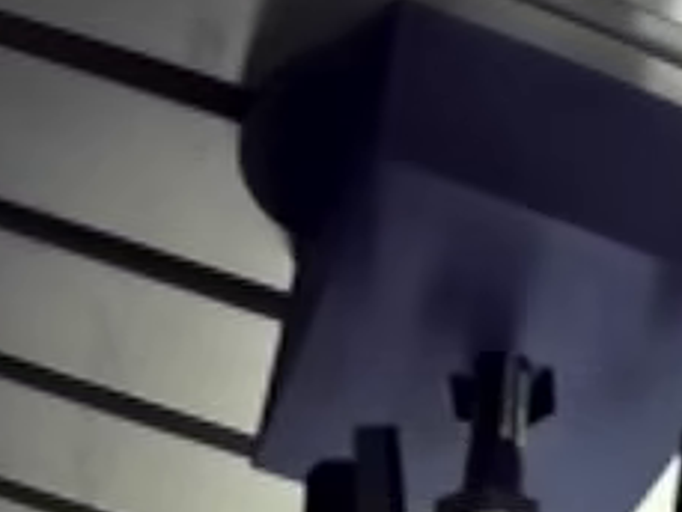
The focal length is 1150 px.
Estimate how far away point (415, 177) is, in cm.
18.0
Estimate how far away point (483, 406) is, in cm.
19.8
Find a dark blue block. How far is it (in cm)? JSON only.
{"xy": [504, 200], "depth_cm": 18.1}
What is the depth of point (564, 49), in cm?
23.5
